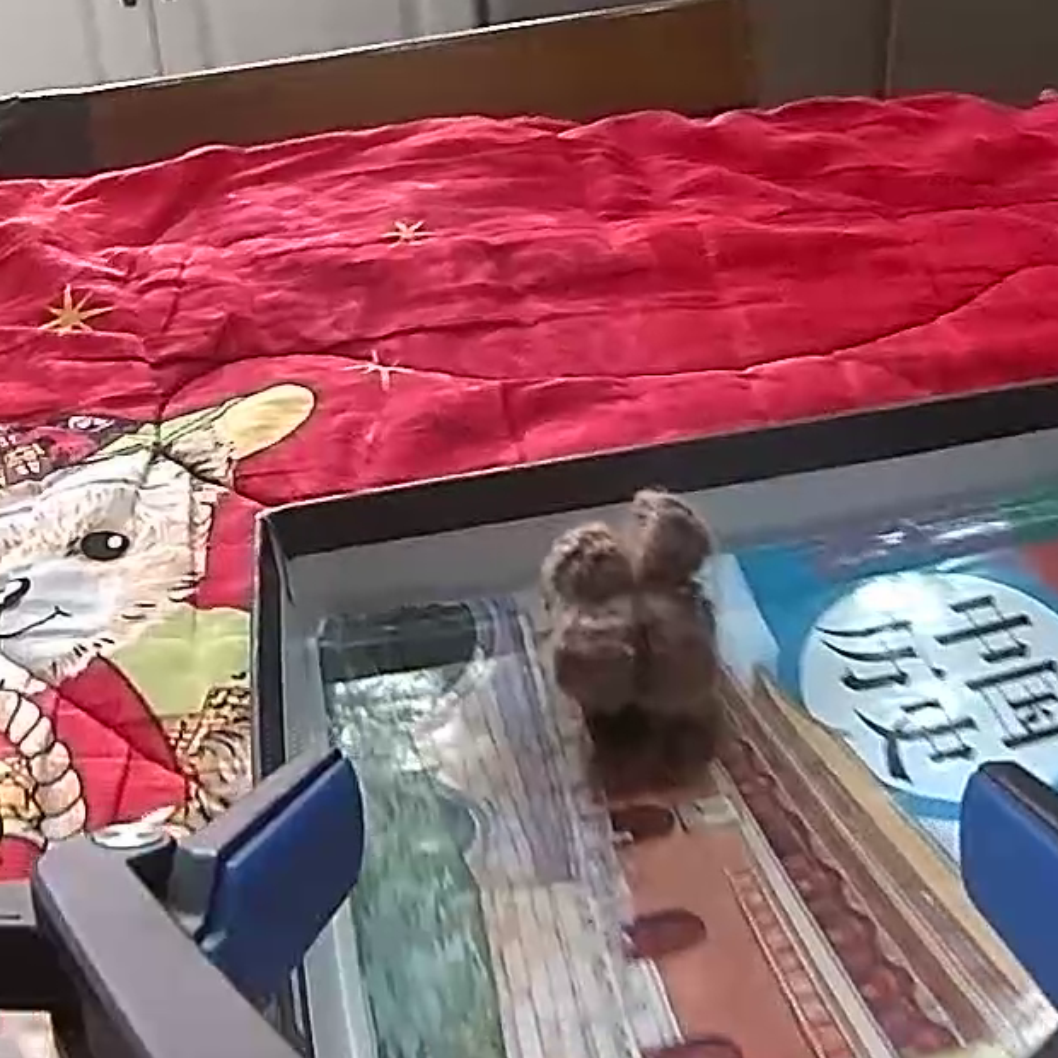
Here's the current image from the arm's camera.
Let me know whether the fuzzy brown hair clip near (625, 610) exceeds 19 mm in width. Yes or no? Yes
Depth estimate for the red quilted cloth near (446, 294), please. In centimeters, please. 44.2 cm.
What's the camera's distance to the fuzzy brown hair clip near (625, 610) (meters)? That's 0.239 m.
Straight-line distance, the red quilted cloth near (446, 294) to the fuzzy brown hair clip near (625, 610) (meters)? About 0.233 m apart.
